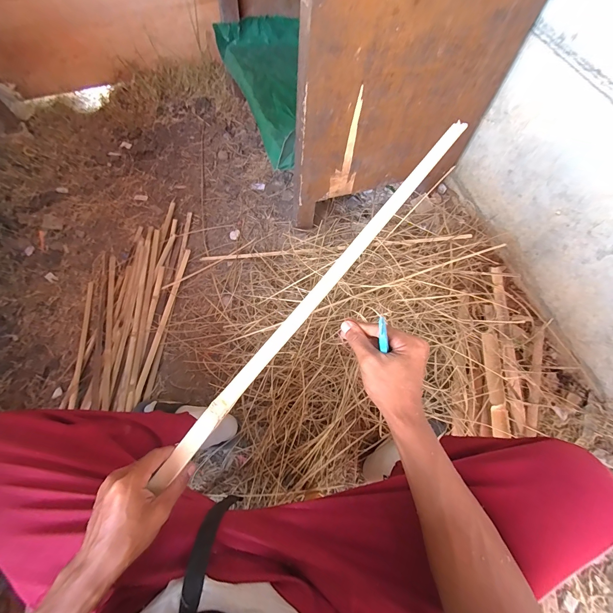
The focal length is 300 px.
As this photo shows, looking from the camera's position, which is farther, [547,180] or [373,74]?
[547,180]

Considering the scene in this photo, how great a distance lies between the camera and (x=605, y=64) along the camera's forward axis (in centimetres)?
56.8

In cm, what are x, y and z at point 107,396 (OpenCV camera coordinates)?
(-51.6, 23.3, 78.7)

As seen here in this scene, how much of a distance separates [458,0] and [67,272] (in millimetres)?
1174

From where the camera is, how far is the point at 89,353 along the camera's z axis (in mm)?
840

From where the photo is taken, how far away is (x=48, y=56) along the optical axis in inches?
42.94

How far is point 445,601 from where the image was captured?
28.5 centimetres

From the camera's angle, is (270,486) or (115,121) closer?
(270,486)

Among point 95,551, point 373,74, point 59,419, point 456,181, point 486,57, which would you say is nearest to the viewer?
point 95,551

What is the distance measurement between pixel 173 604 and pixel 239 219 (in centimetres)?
91.4

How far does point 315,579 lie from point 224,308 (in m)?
0.653

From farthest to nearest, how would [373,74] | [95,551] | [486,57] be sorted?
1. [486,57]
2. [373,74]
3. [95,551]

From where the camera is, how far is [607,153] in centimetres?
59.8

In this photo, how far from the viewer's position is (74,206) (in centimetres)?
101.8

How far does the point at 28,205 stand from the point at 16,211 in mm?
40

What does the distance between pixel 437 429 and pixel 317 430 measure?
10.73 inches

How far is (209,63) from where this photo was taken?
1240mm

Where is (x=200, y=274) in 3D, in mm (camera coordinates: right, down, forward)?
(-322, -96, 923)

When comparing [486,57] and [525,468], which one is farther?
[486,57]

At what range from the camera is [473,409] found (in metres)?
0.707

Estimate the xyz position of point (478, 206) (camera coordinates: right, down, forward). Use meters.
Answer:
(0.530, -0.307, 0.935)

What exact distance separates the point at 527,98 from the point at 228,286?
2.926 ft

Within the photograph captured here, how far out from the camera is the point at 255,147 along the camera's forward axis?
110.9cm
